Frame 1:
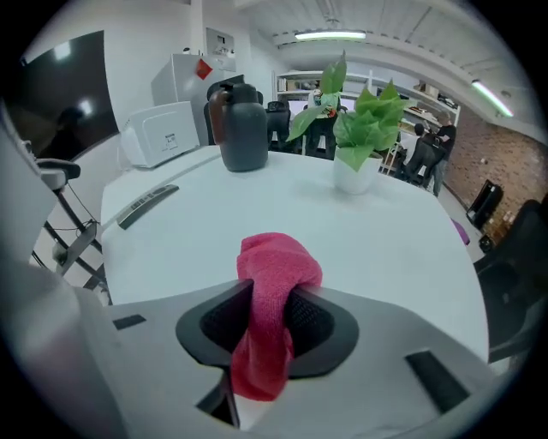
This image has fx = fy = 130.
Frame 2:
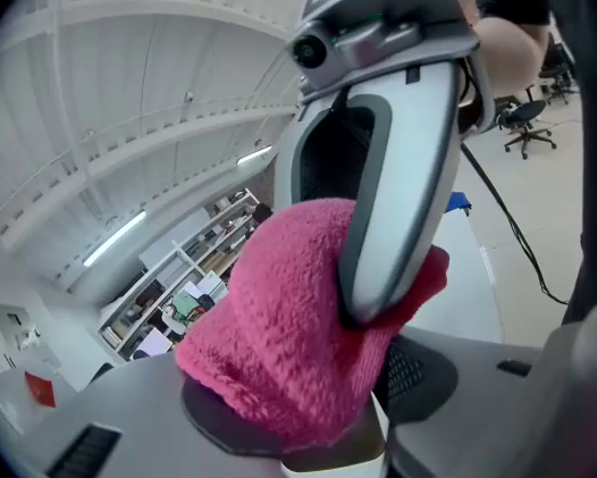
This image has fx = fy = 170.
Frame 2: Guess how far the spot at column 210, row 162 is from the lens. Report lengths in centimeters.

Around 344.0 cm

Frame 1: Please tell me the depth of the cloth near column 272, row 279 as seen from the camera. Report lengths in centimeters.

Around 9.3 cm

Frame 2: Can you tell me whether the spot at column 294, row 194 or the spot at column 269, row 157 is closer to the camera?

The spot at column 294, row 194

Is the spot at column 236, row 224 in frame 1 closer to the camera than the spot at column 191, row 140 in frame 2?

Yes

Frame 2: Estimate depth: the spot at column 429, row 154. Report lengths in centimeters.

Around 4.7 cm

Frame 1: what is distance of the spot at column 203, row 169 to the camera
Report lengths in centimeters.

Around 38.8 cm

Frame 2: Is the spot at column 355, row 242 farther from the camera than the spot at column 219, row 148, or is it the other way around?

The spot at column 219, row 148

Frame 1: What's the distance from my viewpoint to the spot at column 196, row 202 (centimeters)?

Around 24.5 cm

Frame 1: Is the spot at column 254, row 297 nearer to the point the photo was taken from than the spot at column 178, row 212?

Yes

